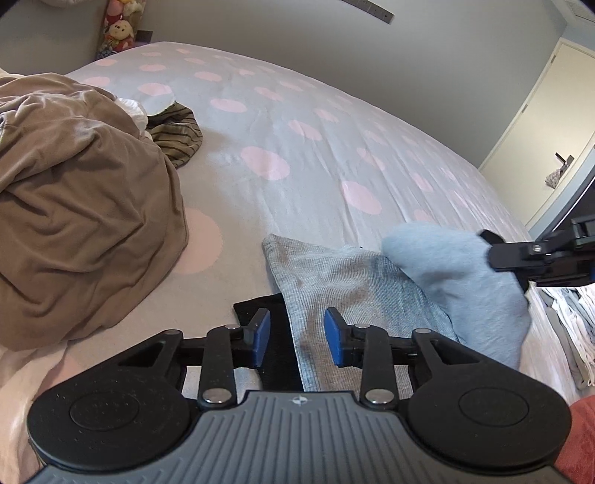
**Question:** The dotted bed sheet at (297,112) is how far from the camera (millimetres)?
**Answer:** 554 mm

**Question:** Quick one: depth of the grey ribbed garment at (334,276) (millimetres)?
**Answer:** 248 mm

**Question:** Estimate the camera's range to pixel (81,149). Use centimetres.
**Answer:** 13.5 cm

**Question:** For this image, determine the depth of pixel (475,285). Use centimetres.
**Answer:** 17.2 cm

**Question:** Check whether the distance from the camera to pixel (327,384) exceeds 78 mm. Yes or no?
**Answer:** yes

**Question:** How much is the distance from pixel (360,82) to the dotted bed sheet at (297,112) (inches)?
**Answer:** 57.8 in

